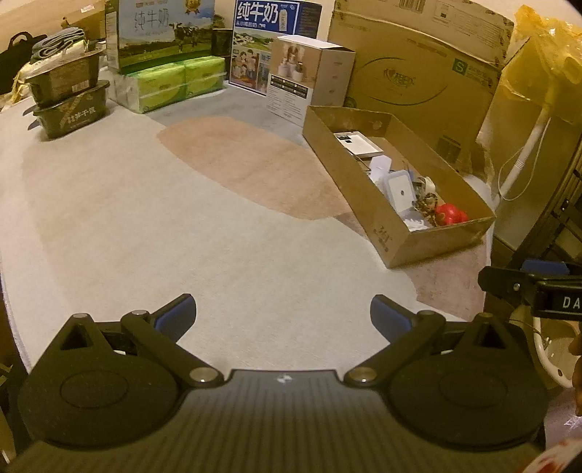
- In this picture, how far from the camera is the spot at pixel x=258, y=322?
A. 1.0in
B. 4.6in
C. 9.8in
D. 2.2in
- C
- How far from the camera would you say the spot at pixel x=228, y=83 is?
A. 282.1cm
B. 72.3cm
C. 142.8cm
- B
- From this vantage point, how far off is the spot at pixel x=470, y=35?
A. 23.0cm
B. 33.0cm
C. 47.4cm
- B
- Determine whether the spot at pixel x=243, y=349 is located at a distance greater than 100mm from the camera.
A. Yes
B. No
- A
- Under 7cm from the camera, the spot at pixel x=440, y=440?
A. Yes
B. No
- A
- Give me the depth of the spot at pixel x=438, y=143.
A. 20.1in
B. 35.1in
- A
